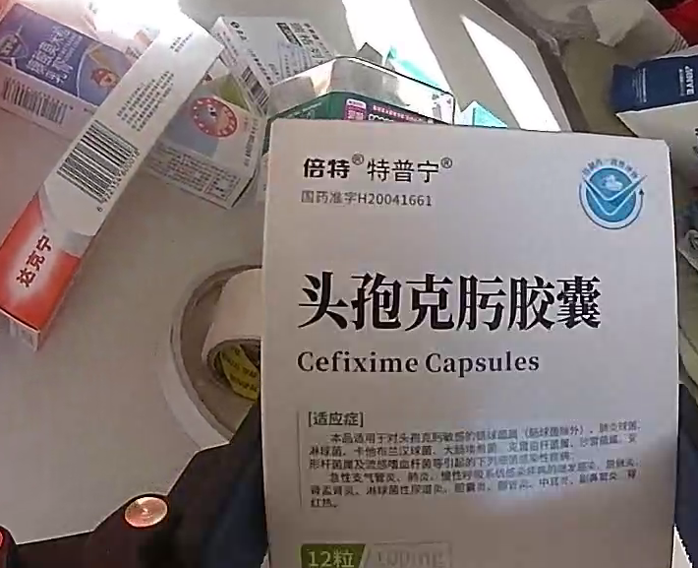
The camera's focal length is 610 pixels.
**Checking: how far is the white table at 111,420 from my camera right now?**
0.205 metres

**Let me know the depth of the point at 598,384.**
0.087 metres

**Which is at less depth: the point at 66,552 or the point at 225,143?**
the point at 66,552

